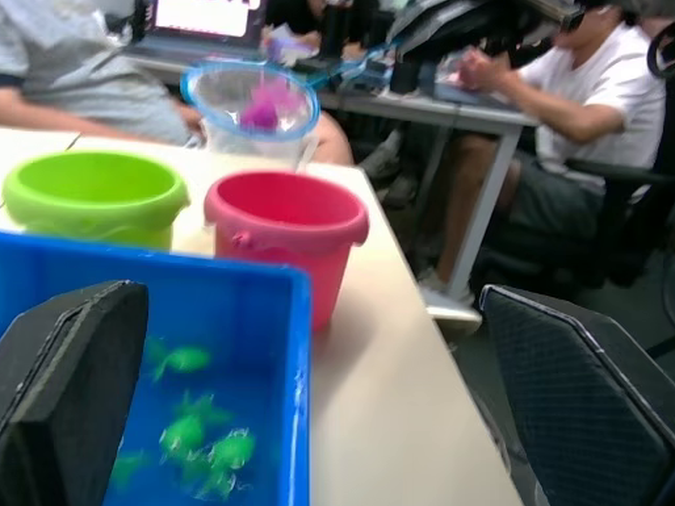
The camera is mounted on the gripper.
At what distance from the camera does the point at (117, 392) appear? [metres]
About 0.076 metres.

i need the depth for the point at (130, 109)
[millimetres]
About 1005 millimetres.

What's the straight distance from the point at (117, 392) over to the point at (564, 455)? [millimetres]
About 66 millimetres.

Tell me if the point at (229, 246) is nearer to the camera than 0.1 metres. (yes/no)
No.

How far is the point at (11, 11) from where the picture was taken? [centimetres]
About 85.7 centimetres.

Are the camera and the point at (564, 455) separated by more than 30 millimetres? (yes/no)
Yes.

